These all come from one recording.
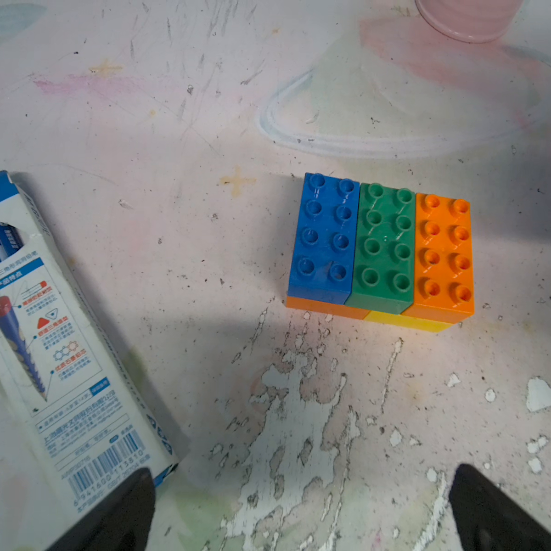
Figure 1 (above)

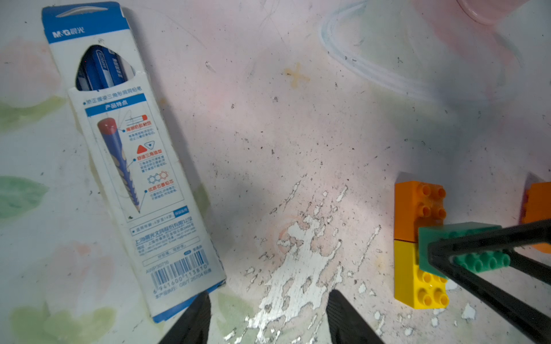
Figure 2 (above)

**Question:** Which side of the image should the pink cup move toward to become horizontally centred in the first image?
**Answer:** left

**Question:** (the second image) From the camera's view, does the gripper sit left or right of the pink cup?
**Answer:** left

